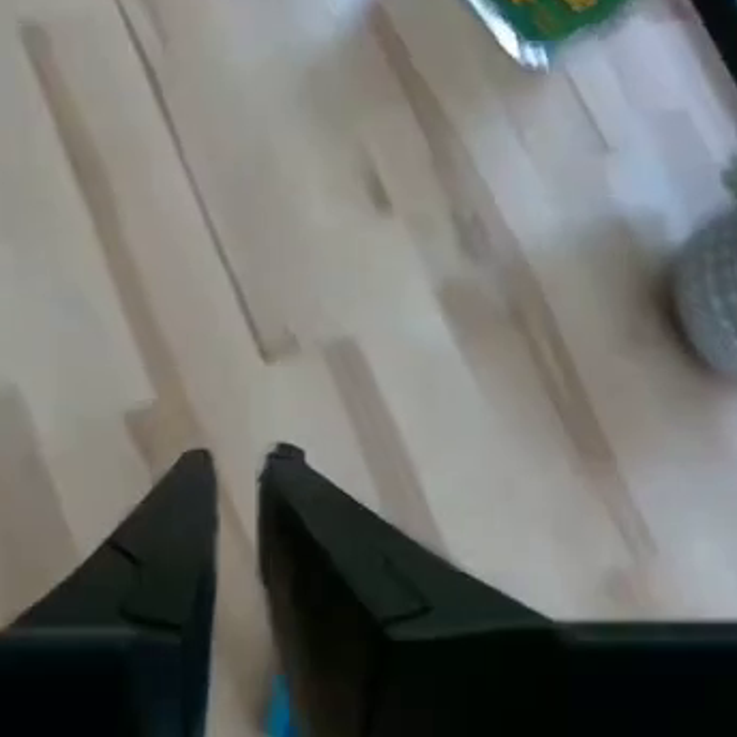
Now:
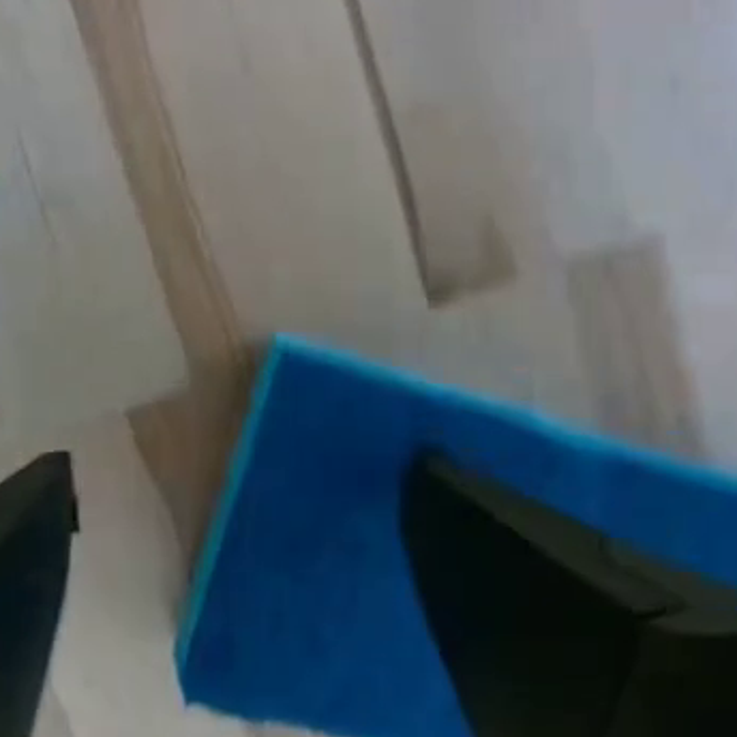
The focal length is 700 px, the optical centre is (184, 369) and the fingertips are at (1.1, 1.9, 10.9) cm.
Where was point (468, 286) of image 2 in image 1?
[281, 353]
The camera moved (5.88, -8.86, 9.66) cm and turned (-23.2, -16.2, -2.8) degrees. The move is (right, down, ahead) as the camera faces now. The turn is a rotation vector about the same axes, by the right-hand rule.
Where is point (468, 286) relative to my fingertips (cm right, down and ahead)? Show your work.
In image 1: (281, 353)
Lens distortion: small
Without the rotation = (281, 353) rotated by (23.2, 16.2, 2.8) degrees = (531, 43)
Parallax in y = 43 - 286 = -243 px
Pixels from centre = 43 - 369 = -326 px
Depth = (focal length * move down - pixels from centre * move ahead) / parallax = (700 * (-8.86) - (-326) * 9.66) / (-243) = (-6202 - (-3149.16)) / (-243) = -3052.84 / (-243) = 12.6 cm
Right of the camera = (x - centre x) * depth / focal length = (468 - 184) * 12.6 / 700 = 5.1 cm
Down from the camera = (y - centre y) * depth / focal length = (286 - 369) * 12.6 / 700 = -1.5 cm
Offset = (right, down, depth) - fingertips = (5.1, -1.5, 12.6) - (1.1, 1.9, 10.9) = (4.0, -3.4, 1.7) cm
Would closing now pinch that exact spot? no
